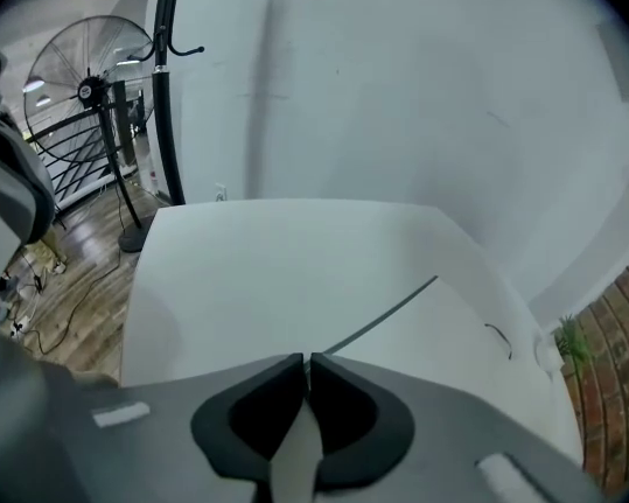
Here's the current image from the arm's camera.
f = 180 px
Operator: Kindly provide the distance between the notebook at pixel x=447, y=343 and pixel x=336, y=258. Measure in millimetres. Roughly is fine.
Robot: 140
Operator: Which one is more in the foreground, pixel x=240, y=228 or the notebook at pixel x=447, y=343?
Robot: notebook at pixel x=447, y=343
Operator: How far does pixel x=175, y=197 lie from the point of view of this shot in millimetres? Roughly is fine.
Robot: 536
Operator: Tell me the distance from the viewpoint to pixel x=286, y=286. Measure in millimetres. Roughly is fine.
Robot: 146
